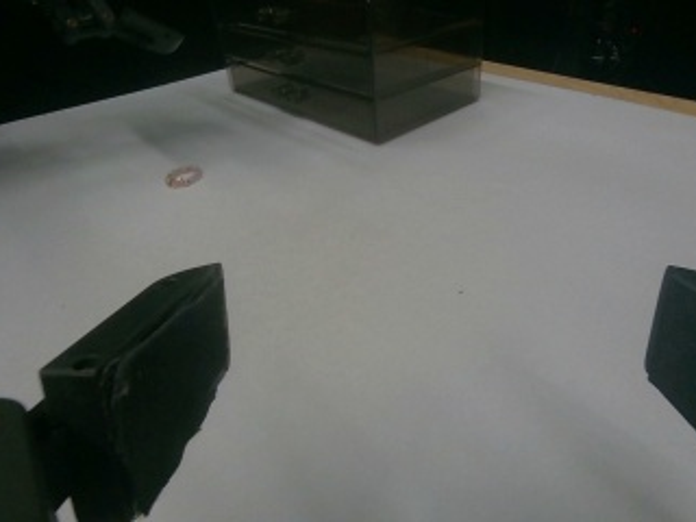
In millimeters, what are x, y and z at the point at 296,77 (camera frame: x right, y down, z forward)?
(-43, -159, 413)

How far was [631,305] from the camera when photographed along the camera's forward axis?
20.7 centimetres

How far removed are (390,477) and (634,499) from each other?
7.8 centimetres

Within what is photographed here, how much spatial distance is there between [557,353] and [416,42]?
0.861ft

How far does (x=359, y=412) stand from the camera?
0.182 m

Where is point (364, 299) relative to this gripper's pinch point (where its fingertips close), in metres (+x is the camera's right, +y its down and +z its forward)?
(-0.010, 0.012, 0.121)

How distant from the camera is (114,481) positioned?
0.064m

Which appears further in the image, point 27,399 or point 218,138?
point 218,138

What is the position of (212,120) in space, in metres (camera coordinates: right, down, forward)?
(-0.125, -0.130, 0.450)

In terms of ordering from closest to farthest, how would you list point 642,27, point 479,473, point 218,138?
1. point 479,473
2. point 218,138
3. point 642,27

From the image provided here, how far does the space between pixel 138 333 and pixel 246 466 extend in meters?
0.119

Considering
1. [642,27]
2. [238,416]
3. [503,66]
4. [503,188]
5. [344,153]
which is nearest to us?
[238,416]

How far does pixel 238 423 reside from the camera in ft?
0.606

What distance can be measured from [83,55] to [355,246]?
1.564 feet

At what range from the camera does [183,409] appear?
77 millimetres

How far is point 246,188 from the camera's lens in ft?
1.102

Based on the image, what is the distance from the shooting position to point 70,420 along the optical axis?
6.2 centimetres

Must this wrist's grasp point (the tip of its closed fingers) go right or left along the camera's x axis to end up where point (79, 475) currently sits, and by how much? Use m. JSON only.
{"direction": "left", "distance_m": 0.054}

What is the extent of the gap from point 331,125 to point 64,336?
10.17 inches

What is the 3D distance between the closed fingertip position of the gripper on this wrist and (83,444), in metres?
0.073

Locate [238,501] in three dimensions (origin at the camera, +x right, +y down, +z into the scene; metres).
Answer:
(-0.036, 0.080, 0.160)

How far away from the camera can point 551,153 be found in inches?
13.05

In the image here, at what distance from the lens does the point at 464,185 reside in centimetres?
30.8

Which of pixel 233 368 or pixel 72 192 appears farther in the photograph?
pixel 72 192

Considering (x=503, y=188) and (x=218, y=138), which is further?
(x=218, y=138)

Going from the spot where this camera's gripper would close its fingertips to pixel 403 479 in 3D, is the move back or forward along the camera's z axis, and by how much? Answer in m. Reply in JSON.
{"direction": "forward", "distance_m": 0.047}

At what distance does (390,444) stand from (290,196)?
0.194 metres
